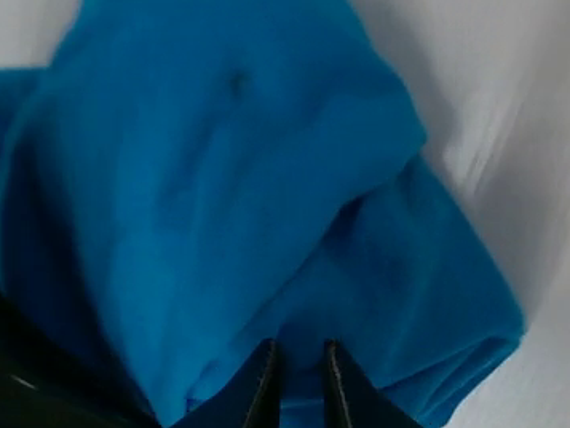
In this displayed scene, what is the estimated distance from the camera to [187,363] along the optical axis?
0.164m

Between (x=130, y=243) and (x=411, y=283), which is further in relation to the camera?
(x=130, y=243)

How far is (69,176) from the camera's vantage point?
183 mm

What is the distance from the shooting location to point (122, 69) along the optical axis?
0.578 ft

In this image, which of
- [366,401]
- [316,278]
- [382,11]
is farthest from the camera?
[382,11]

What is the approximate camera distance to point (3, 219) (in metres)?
0.187

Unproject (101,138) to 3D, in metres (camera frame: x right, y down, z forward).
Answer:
(-0.051, -0.021, 0.178)

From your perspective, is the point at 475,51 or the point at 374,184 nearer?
the point at 374,184

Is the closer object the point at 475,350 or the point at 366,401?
the point at 366,401

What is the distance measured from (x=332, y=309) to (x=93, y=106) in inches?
3.45

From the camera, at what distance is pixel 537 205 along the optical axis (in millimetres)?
188

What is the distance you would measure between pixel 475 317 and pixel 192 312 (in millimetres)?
73

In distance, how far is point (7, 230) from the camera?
18.7cm

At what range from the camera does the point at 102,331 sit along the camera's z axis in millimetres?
186

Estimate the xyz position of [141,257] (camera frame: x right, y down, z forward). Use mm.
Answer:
(-39, 12, 174)

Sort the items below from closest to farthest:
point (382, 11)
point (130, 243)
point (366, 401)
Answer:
point (366, 401) → point (130, 243) → point (382, 11)

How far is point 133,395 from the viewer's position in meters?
0.187

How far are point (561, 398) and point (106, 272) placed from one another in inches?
5.76

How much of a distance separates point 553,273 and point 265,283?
0.309 feet

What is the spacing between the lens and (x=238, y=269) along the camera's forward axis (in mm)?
157

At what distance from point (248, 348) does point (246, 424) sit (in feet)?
0.205

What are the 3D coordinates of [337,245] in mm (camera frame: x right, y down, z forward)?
(13, 8, 157)

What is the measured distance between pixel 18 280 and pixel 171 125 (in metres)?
0.068
